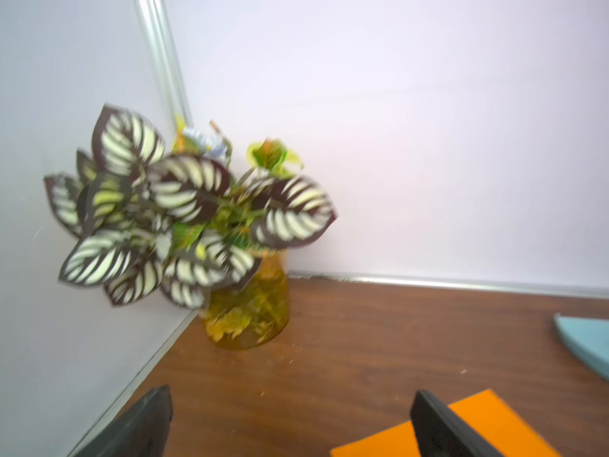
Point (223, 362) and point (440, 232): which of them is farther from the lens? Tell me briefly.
Of point (223, 362) and point (440, 232), the more distant from the viewpoint is point (440, 232).
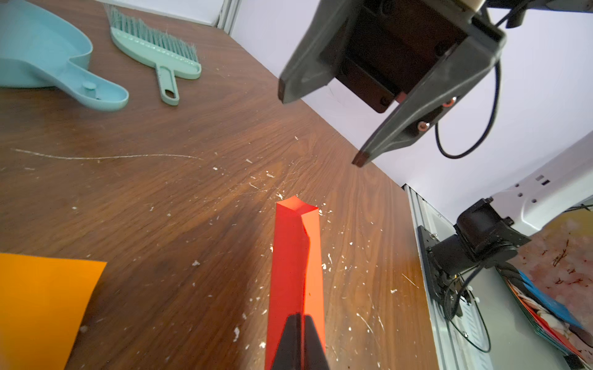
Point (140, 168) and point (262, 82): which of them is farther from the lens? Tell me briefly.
Of point (140, 168) and point (262, 82), the more distant from the viewpoint is point (262, 82).
